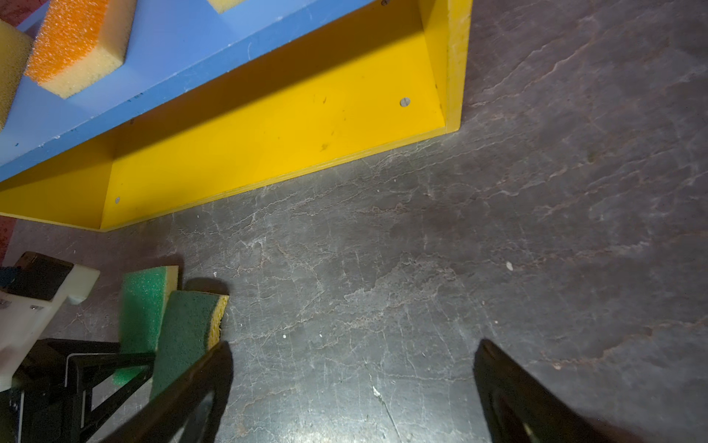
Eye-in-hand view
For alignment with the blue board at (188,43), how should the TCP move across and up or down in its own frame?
left: 98 mm, up: 108 mm
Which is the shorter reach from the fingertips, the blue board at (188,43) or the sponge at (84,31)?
the blue board
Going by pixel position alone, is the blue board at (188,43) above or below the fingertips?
above
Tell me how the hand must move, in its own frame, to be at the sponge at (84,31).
left: 174 mm, up: 117 mm, forward: 130 mm
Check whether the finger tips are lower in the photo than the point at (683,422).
no
